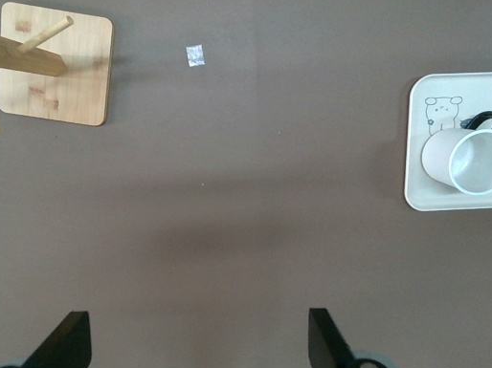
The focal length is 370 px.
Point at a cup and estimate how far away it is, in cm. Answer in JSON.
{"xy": [469, 159], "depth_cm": 60.3}
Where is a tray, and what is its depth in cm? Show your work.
Location: (444, 99)
Edge pixels: (466, 74), (466, 208)
Size in pixels = 208 − 74 = 134 px
Real size ≈ 22.0 cm
Distance = focal length × real size ÷ size in pixels = 370 × 22.0 ÷ 134 = 60.7 cm
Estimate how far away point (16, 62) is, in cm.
42.6
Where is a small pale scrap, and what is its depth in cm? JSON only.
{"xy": [195, 52], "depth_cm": 56.1}
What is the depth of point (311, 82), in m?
0.574
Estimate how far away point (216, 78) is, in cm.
56.9
